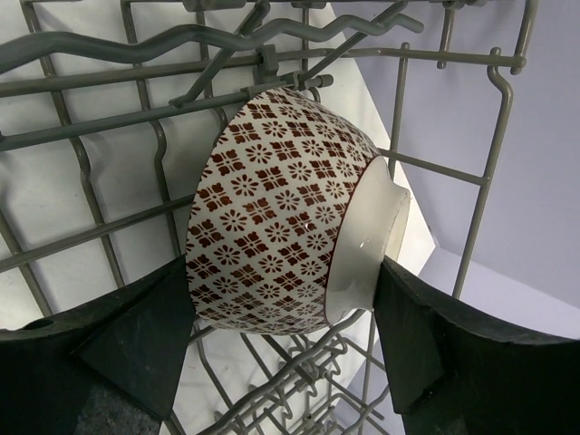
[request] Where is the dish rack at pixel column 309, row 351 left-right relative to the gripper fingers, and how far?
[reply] Right 0.5 inches.
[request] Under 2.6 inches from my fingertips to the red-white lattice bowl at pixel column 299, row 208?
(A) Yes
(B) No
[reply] A
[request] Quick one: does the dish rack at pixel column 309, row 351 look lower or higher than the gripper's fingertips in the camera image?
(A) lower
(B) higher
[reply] A
